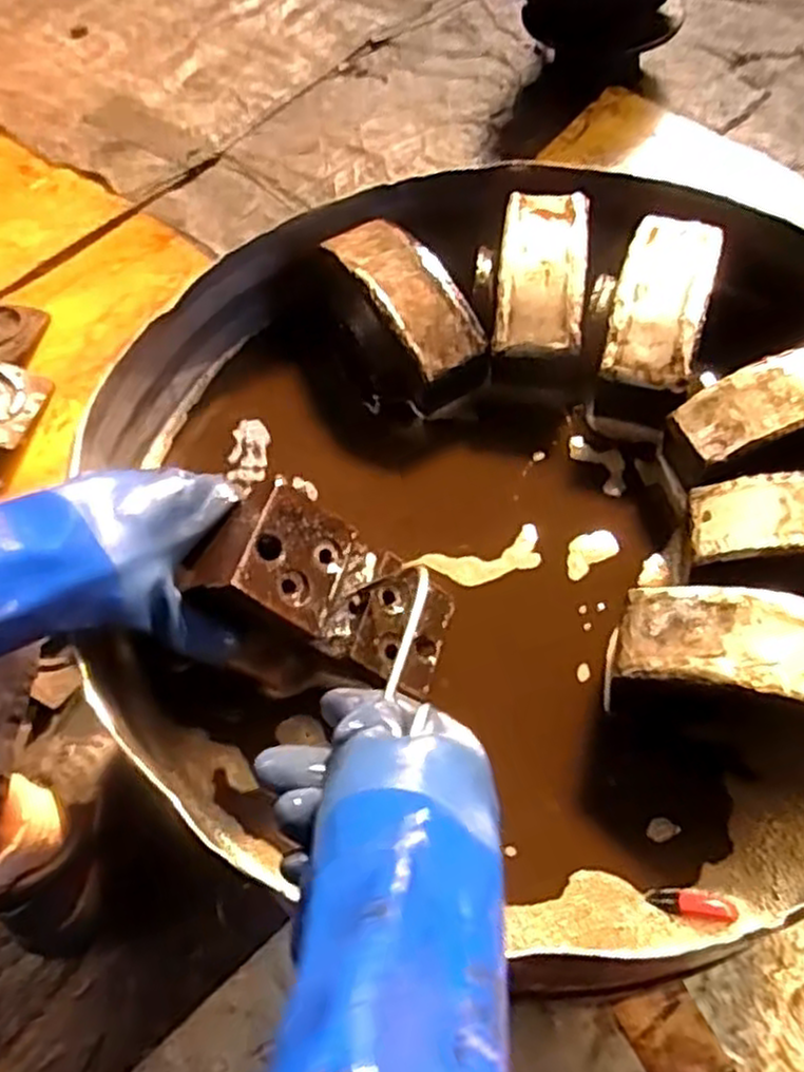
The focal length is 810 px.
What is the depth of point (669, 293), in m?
0.56
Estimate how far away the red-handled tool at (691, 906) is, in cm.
42.1
